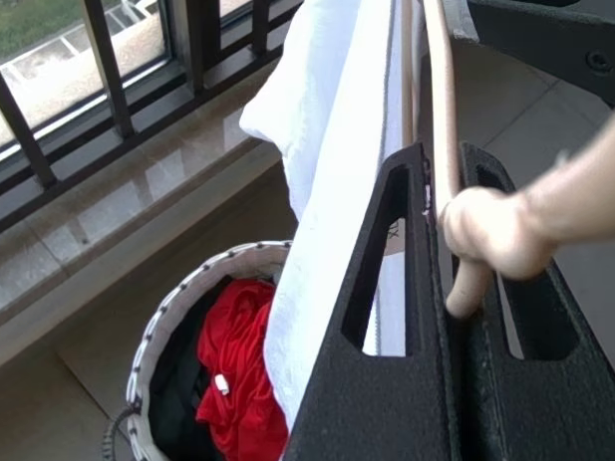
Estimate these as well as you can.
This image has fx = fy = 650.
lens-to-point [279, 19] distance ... 915 mm
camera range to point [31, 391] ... 928 mm
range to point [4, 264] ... 784 mm
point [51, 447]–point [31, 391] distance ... 78 mm
